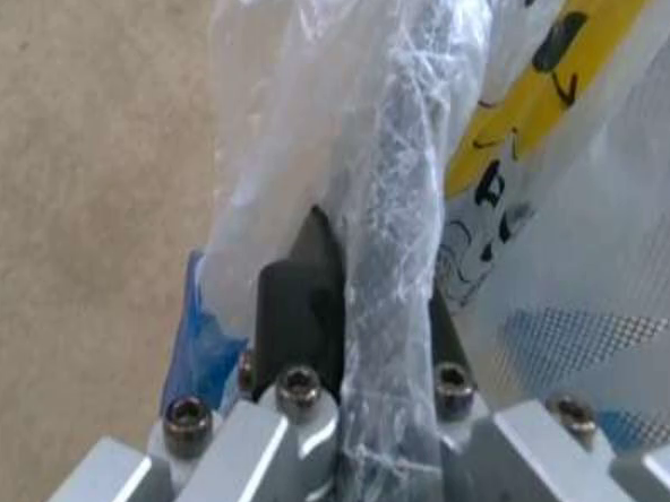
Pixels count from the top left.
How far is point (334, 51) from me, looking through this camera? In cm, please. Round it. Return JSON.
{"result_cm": 13}
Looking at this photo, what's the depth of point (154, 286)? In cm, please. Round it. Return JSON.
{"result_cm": 47}
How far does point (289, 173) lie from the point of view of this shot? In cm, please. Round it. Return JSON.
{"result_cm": 14}
